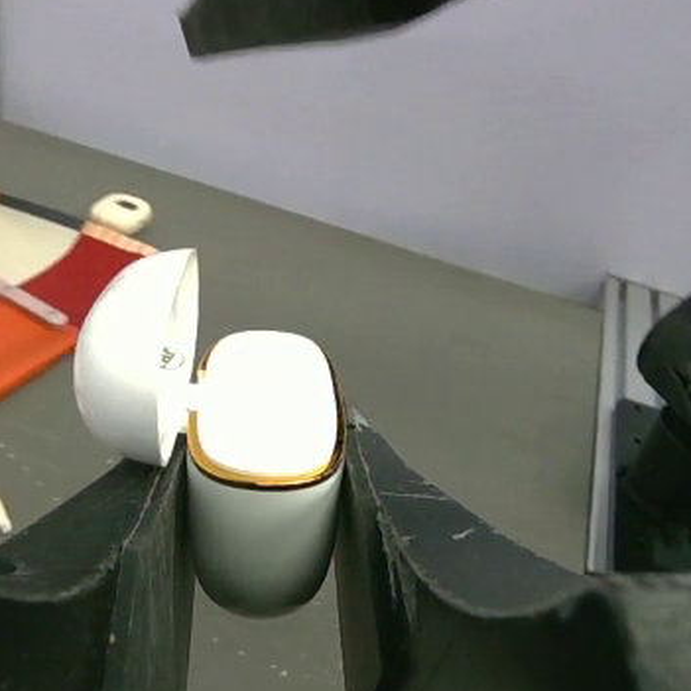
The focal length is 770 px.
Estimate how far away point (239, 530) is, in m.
0.107
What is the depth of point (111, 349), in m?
0.105
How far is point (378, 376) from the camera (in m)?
0.565
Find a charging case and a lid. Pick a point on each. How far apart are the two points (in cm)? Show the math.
Charging case: pixel (260, 412), depth ≈ 11.3 cm
Lid: pixel (138, 333), depth ≈ 10.6 cm
Offset in the image plane ≈ 2.0 cm
Depth offset = 11.3 − 10.6 = 0.7 cm
Distance = √(offset in the image plane² + depth offset²) = √(2.0² + 0.7²) = 2.1 cm
